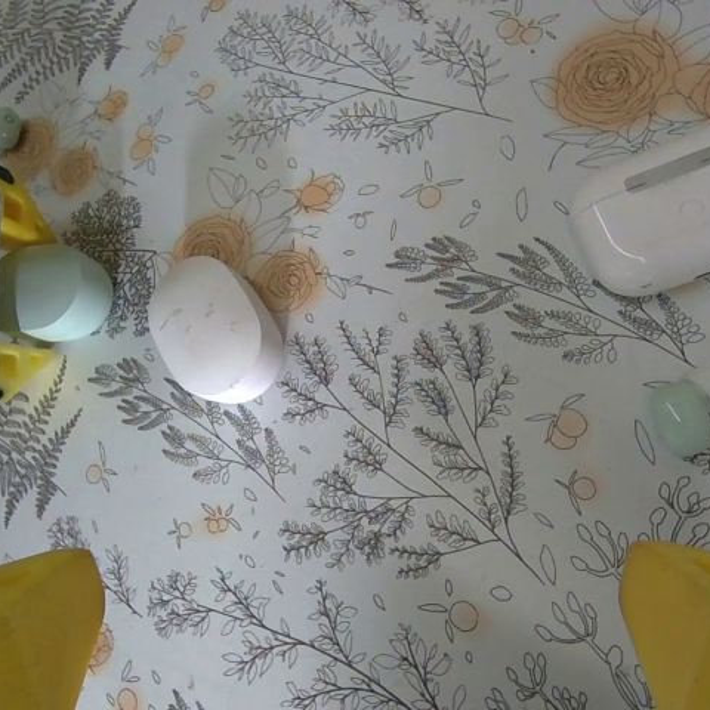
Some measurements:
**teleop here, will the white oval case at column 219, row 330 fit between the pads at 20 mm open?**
No.

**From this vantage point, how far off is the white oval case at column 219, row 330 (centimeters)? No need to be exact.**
21 cm.

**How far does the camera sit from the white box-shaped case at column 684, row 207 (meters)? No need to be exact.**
0.17 m.

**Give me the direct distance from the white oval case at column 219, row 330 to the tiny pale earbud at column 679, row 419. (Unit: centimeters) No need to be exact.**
15 cm.

